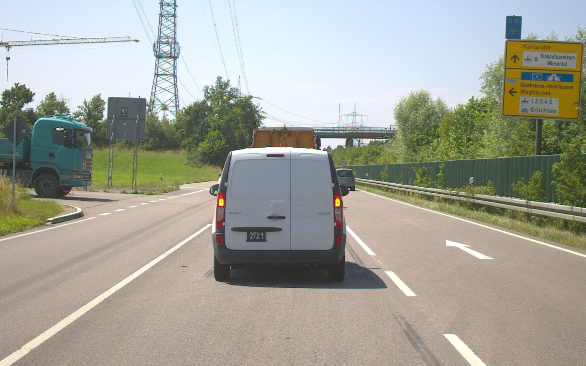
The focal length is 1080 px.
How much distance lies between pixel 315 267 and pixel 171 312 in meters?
2.91

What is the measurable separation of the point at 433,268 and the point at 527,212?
15015mm

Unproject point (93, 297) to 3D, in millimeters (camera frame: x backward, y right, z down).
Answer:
(-12529, -2310, 1321)

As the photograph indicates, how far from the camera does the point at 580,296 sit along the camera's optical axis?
13215 mm

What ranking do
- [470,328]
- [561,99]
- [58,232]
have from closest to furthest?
[470,328] < [58,232] < [561,99]

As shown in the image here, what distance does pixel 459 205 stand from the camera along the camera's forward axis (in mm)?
40960

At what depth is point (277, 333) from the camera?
9.93 m

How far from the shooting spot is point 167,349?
9.02 metres

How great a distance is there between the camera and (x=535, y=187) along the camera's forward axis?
28.6 metres

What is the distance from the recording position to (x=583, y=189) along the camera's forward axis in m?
24.2

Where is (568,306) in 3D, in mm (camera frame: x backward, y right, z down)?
(-12184, 3113, 1387)

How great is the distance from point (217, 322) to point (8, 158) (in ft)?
122

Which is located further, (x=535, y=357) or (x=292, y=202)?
(x=292, y=202)

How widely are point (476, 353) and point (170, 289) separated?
540 centimetres

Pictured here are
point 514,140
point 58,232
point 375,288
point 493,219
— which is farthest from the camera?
point 514,140

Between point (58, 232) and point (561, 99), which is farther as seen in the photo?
point (561, 99)

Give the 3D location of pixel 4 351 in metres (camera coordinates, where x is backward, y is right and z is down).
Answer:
(-8.79, -2.35, 1.36)

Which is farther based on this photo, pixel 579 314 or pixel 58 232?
pixel 58 232

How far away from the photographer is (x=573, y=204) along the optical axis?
1016 inches

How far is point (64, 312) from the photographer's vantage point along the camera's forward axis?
445 inches

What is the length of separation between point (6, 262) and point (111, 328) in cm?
736

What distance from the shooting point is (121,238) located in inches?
898

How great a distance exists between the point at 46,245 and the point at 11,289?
7.50 meters
